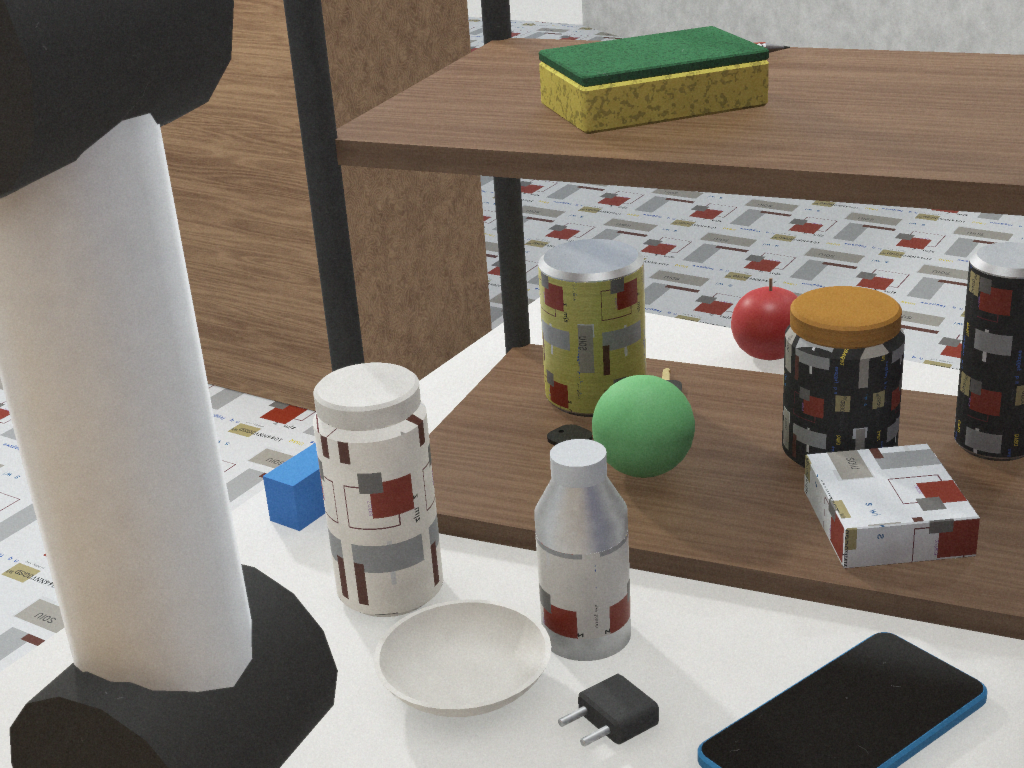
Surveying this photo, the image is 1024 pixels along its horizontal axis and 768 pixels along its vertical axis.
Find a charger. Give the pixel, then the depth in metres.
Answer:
(614, 710), 0.711 metres

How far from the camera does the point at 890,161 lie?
27.75 inches

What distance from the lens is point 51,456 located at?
0.409m

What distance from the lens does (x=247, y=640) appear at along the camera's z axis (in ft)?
1.529

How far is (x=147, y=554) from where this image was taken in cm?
42.4

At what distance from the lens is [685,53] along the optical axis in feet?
2.615

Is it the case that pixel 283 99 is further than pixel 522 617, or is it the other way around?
pixel 283 99

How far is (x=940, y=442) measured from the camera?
93.5 cm

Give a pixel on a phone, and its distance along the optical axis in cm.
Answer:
(852, 712), 70.9 cm

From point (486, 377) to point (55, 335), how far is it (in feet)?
2.247

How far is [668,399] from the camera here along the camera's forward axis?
88.6 cm

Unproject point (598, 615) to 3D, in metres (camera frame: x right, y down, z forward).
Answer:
(0.047, 0.126, 0.760)

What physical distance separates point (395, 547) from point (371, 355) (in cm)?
201.1

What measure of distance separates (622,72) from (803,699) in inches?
13.72

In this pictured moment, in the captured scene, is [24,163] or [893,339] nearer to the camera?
[24,163]

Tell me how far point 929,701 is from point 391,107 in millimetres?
460

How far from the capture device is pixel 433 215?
9.447 feet

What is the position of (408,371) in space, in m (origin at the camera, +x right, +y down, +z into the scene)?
(-0.059, -0.007, 0.794)
